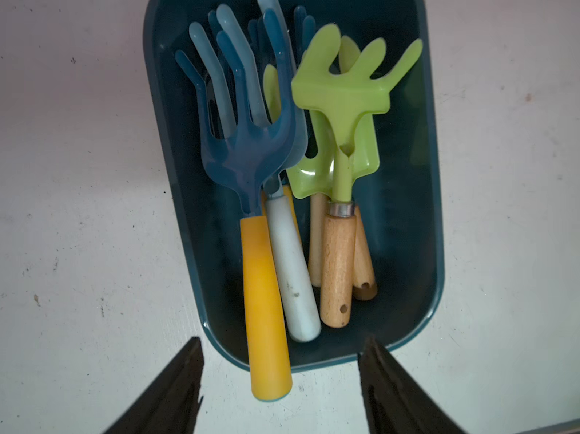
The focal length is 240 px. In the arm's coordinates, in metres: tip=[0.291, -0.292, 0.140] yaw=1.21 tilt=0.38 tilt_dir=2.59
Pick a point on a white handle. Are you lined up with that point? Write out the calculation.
White handle: pixel (293, 271)
Going straight down, the gripper lands at: (274, 293)
Error right in the image ≈ 0.015 m
Error up in the image ≈ 0.006 m
Image right, in the arm's axes = (cos(yaw), sin(yaw)) = (cos(1.21), sin(1.21)) = (0.353, 0.936)
Image up, in the arm's axes = (-sin(yaw), cos(yaw)) = (-0.936, 0.353)
Move = error right · image right + error up · image up = 0.015 · (0.353, 0.936) + 0.006 · (-0.936, 0.353) = (0.000, 0.016) m
Target = tip + move = (0.291, -0.292) + (0.000, 0.016) = (0.291, -0.276) m
Distance to move = √(0.000² + 0.016²) = 0.016 m
Lined up (within 0.02 m)? 0.016 < 0.02, so yes
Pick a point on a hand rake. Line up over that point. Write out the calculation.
Hand rake: pixel (244, 158)
Going straight down, the gripper lands at: (274, 293)
Error right in the image ≈ -0.018 m
Error up in the image ≈ 0.078 m
Image right, in the arm's axes = (cos(yaw), sin(yaw)) = (cos(1.21), sin(1.21)) = (0.353, 0.936)
Image up, in the arm's axes = (-sin(yaw), cos(yaw)) = (-0.936, 0.353)
Move = error right · image right + error up · image up = -0.018 · (0.353, 0.936) + 0.078 · (-0.936, 0.353) = (-0.079, 0.011) m
Target = tip + move = (0.291, -0.292) + (-0.079, 0.011) = (0.212, -0.281) m
Distance to move = √((-0.079)² + 0.011²) = 0.080 m
Already lined up (within 0.02 m)? 0.080 ≥ 0.02, so no
